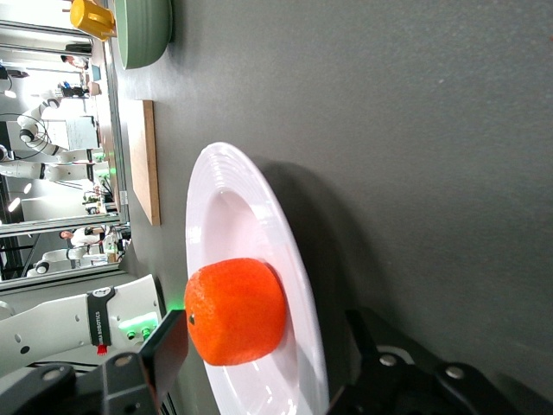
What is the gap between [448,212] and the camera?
0.11 m

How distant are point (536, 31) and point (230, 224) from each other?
0.21 m

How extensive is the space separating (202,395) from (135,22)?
48.5 cm

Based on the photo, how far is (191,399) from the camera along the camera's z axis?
550mm

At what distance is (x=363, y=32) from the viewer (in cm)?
13.9

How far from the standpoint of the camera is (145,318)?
71.9 cm

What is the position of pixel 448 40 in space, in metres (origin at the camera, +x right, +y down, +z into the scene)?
(0.055, -0.055, 0.108)

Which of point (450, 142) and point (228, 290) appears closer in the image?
point (450, 142)

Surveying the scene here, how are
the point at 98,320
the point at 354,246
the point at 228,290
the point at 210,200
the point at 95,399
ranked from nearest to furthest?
1. the point at 95,399
2. the point at 354,246
3. the point at 228,290
4. the point at 210,200
5. the point at 98,320

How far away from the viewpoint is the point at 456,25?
104 millimetres

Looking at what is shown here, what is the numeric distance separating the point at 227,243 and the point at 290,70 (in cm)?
14.5

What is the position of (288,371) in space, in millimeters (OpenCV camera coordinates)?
(6, 101, 207)

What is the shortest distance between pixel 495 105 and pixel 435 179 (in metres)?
0.03

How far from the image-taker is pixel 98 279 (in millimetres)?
1275

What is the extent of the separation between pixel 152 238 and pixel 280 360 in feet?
2.03

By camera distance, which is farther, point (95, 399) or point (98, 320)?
point (98, 320)

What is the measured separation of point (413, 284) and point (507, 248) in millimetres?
39

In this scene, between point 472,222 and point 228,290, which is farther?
point 228,290

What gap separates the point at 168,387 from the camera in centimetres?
13.0

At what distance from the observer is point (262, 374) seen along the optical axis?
24.0 cm

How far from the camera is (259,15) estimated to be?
0.21 m

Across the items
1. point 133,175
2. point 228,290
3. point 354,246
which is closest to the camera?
point 354,246

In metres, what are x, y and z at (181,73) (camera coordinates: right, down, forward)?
(-0.118, -0.161, 0.398)
